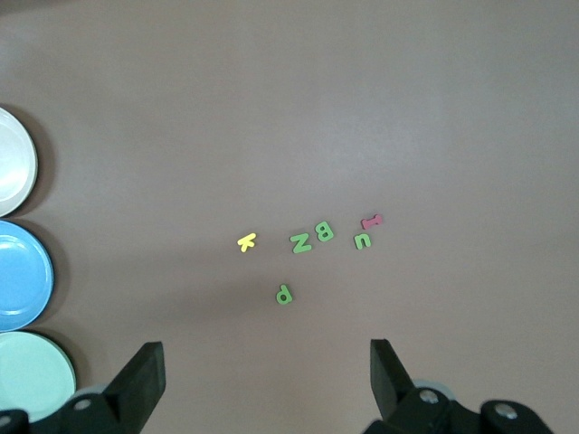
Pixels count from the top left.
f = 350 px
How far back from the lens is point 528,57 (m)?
Its depth is about 0.551m.
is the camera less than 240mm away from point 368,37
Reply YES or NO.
NO
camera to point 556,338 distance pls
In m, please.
Estimated at 0.591m.
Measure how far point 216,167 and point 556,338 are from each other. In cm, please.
I get 64.7cm.
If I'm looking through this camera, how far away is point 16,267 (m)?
Point 16,267 sits about 0.616m away.
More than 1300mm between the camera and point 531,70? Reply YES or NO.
NO
